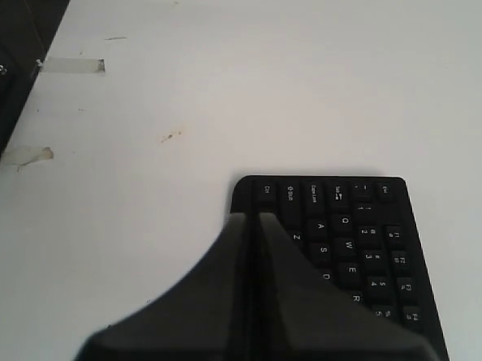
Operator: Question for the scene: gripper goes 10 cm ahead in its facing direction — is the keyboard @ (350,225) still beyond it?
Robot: yes
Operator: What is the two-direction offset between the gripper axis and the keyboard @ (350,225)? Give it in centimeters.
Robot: right 7.8 cm, then down 8.5 cm
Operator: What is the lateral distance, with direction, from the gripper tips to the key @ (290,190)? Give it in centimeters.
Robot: right 3.5 cm
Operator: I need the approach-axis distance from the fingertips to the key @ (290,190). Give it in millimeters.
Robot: 187 mm
